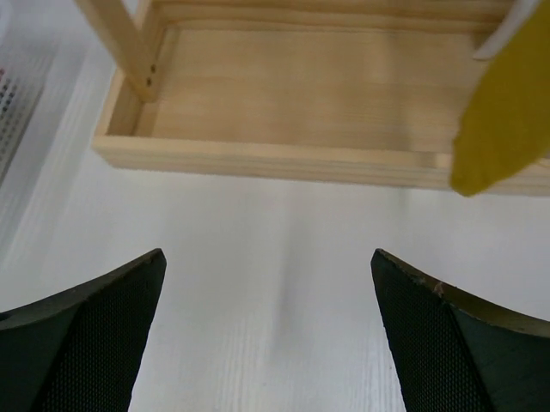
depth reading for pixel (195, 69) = 45 cm
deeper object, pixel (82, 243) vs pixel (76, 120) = Pixel (76, 120)
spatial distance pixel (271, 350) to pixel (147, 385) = 12 cm
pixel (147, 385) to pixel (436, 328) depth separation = 23 cm
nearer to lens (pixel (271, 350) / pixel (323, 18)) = Pixel (271, 350)
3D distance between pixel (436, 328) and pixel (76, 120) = 49 cm
